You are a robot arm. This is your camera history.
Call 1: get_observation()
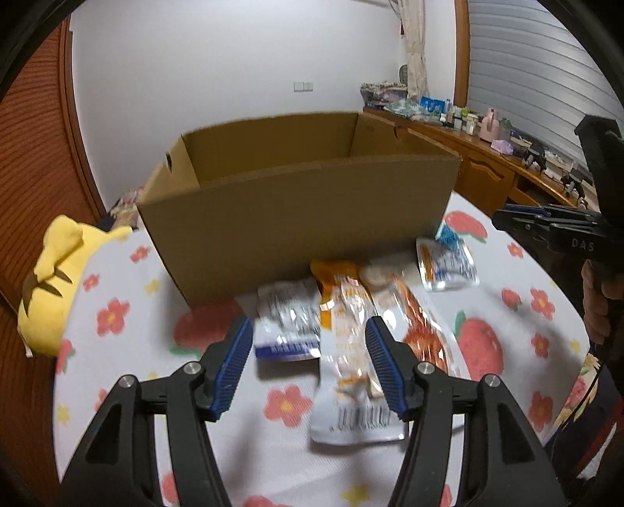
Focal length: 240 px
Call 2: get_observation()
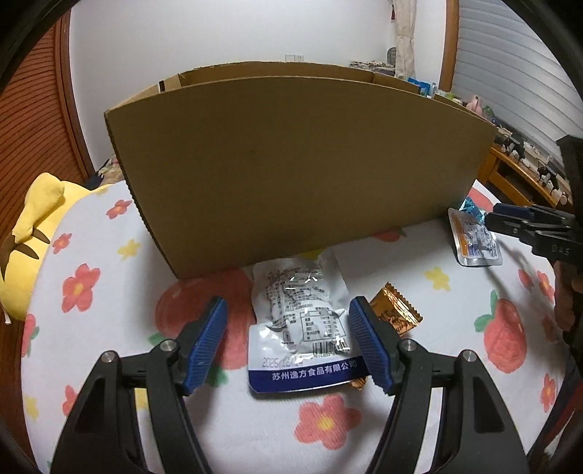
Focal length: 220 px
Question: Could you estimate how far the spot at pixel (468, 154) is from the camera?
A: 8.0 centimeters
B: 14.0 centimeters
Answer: B

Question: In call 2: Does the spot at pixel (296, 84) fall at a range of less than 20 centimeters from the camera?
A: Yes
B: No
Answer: A

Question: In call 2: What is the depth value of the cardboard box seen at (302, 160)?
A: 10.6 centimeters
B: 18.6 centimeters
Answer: A

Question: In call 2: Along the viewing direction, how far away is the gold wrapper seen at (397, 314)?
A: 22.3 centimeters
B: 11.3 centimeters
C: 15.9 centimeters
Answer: B

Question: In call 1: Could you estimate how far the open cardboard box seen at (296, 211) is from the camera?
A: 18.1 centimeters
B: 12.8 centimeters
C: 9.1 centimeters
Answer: A

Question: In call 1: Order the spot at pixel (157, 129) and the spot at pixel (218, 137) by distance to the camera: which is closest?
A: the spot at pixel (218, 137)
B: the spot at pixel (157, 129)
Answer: A

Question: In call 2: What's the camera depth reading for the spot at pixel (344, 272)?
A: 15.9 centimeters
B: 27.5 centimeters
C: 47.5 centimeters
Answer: A

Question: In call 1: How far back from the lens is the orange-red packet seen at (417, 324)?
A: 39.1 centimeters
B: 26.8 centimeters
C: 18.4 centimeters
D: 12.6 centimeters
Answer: C

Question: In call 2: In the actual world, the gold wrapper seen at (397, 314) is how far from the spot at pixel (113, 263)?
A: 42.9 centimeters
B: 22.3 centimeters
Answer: B

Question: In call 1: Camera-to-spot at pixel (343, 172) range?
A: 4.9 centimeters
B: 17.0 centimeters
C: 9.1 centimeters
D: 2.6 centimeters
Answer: B

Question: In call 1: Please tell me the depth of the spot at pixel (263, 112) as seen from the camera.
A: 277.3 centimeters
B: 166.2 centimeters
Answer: B

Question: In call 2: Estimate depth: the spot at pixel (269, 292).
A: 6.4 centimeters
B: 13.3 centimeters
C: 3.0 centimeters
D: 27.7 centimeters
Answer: B

